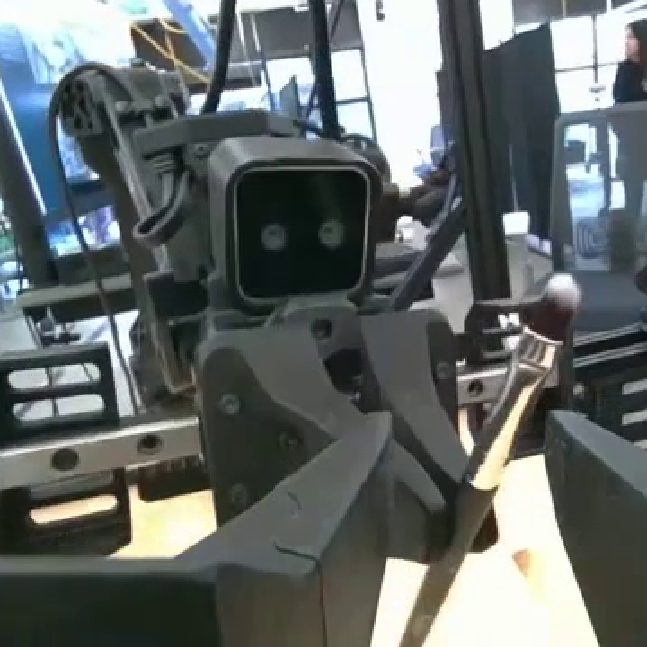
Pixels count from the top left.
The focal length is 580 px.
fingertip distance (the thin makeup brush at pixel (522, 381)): 0.02 m
